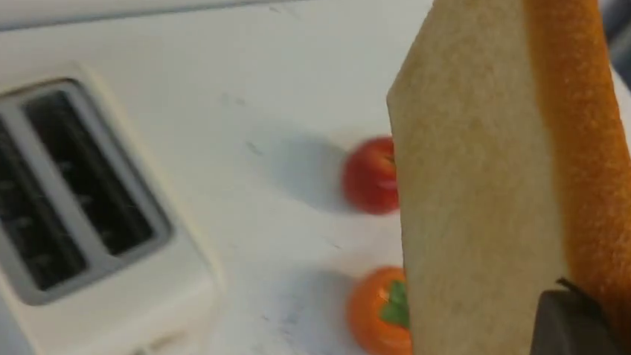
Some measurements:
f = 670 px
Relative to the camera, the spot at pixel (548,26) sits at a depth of 135 millimeters.
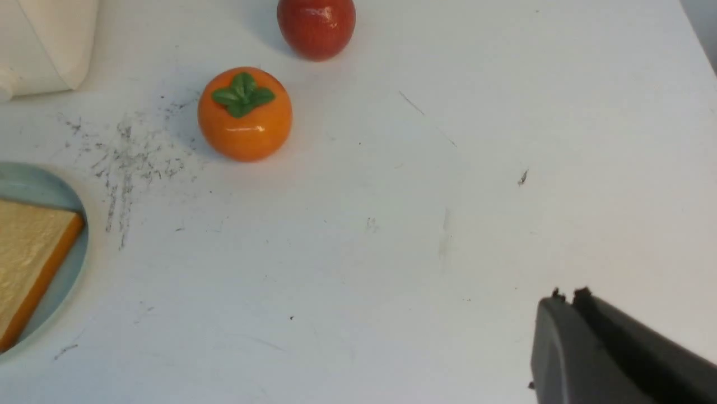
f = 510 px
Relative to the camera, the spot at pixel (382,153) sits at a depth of 496 millimeters.
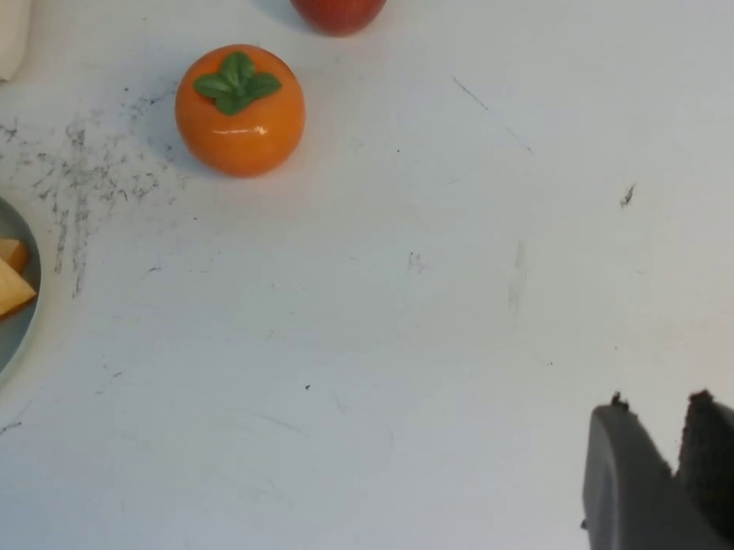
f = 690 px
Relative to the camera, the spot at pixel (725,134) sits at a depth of 501 millimeters.
